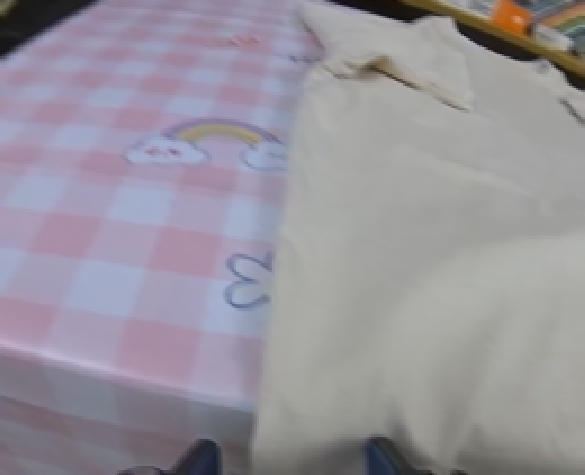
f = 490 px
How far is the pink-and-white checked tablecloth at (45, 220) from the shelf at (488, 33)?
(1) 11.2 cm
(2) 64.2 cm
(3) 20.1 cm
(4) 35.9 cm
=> 2
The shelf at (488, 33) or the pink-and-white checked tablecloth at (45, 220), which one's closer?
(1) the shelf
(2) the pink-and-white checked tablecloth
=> 2
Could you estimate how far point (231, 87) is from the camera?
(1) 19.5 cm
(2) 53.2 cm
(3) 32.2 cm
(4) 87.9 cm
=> 3
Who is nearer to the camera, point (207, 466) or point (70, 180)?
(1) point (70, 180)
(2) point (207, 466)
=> 2
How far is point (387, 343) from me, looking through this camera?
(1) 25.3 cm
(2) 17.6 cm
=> 2
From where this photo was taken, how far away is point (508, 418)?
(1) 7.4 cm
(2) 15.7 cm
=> 2
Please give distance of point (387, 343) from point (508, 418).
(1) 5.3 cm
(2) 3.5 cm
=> 1
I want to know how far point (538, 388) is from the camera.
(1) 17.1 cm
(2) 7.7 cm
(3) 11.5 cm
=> 1
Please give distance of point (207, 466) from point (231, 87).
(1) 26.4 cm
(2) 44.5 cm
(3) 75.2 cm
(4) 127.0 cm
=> 1
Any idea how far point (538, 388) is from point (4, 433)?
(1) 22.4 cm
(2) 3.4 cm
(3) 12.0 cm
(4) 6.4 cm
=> 1
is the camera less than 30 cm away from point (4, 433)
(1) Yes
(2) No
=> 1
